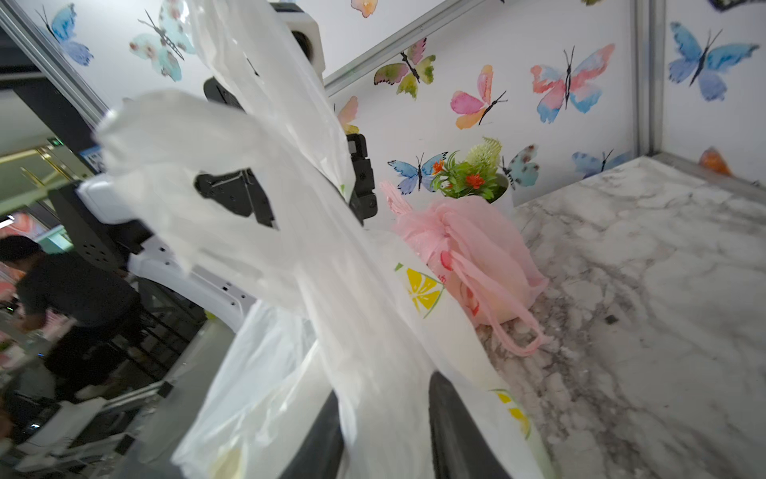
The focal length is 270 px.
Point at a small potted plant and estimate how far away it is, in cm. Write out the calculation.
Position in the image: (469, 177)
Edge pixels: (436, 163), (496, 170)
Apparent span = √((496 − 436)² + (170 − 163)²) = 60 px
Real span ≈ 10.5 cm
Distance = focal length × real span ÷ apparent span = 270 × 10.5 ÷ 60 = 47.2 cm
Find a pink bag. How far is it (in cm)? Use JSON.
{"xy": [461, 236], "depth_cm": 37.2}
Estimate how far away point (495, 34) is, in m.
0.51
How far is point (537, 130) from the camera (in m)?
0.58
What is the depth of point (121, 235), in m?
0.36
